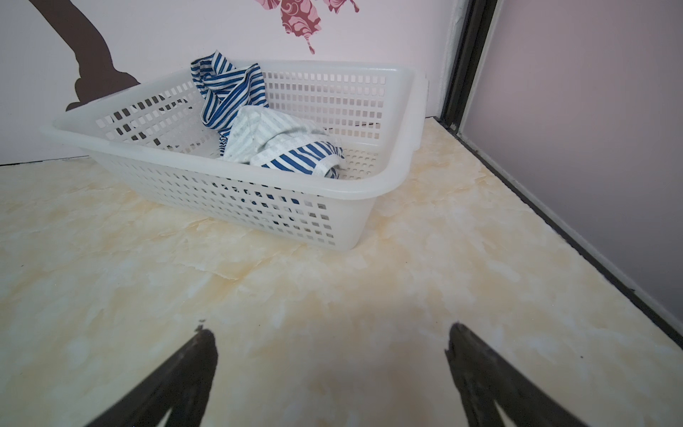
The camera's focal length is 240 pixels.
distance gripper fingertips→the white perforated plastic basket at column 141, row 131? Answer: 0.349 m
